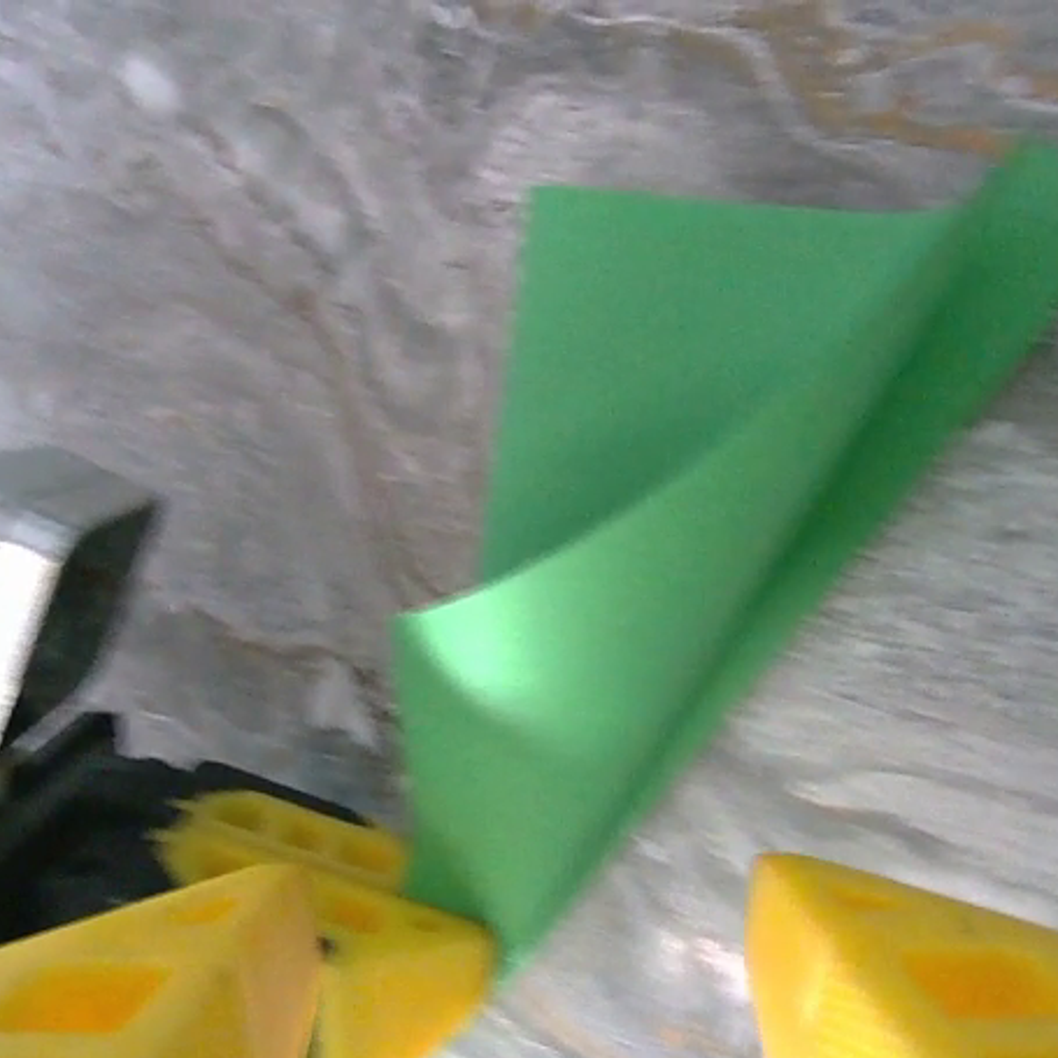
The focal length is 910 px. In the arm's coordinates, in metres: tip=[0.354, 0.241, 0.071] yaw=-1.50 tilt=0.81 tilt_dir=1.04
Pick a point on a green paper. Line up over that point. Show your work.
Green paper: at (740, 377)
Spot straight below the gripper: (778, 787)
Gap right in the image ≈ -0.004 m
Gap up in the image ≈ 0.060 m
Image right, in the arm's axes = (cos(yaw), sin(yaw)) = (cos(-1.50), sin(-1.50)) = (0.071, -0.997)
Image up, in the arm's axes = (-sin(yaw), cos(yaw)) = (0.997, 0.071)
Move = gap right × image right + gap up × image up = -0.004 × (0.071, -0.997) + 0.060 × (0.997, 0.071) = (0.060, 0.008) m
New position = tip + move = (0.354, 0.241) + (0.060, 0.008) = (0.414, 0.249) m
Length of the move = √(0.060² + 0.008²) = 0.061 m
Lined up before the move (within 0.02 m)? 0.061 ≥ 0.02, so no
